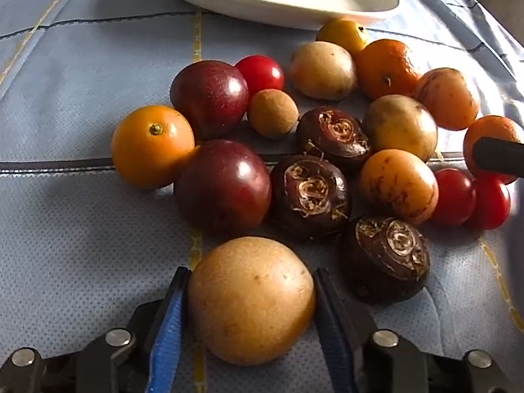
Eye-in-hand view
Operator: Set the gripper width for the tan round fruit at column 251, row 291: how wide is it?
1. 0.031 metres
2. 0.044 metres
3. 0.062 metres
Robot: 2
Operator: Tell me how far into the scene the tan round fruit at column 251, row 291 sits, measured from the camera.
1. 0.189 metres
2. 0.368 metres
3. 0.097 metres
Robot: 3
